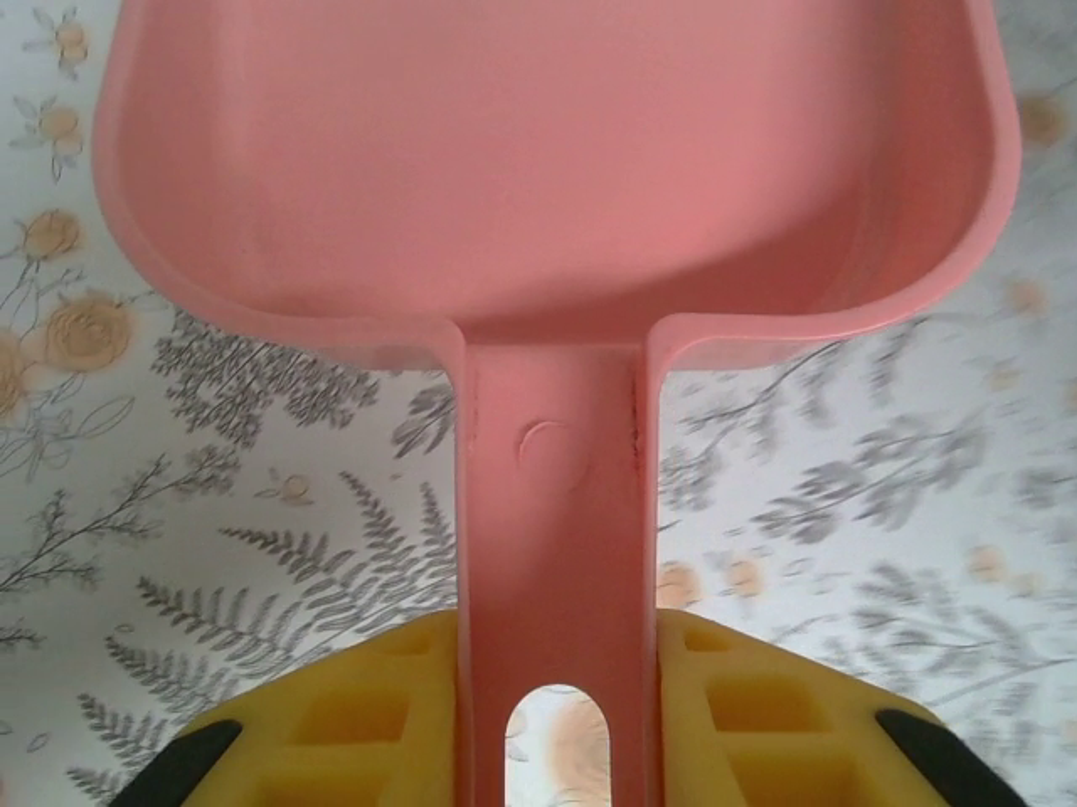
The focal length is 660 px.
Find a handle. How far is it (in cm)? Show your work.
Pixel: (556, 463)
Edge pixels: (460, 576), (652, 576)
Span in the image = 652 − 460 = 192 px
Real span ≈ 2.3 cm
Distance from the camera = focal length × real span ÷ span in the image = 660 × 2.3 ÷ 192 = 7.9 cm
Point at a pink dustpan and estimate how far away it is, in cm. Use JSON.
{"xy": [551, 200], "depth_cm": 11.9}
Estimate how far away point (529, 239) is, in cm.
11.9
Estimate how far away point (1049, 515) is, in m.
0.259
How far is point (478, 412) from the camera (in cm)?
8.6
